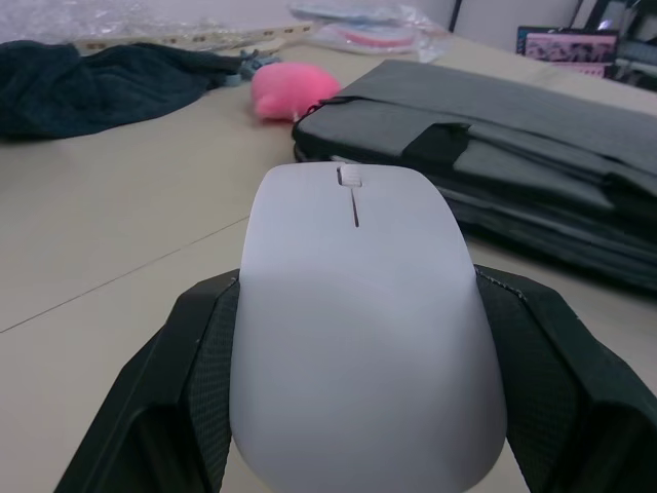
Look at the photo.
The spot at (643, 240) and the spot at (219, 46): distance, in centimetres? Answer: They're about 49.4 cm apart.
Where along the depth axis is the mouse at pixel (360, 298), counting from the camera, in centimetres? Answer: 8.4 cm.
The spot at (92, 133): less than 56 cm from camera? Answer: yes
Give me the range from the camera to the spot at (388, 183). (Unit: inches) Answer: Its depth is about 4.8 in.
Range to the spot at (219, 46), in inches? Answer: It's 20.1 in away.
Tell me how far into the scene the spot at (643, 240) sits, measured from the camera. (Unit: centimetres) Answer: Depth: 24.2 cm.
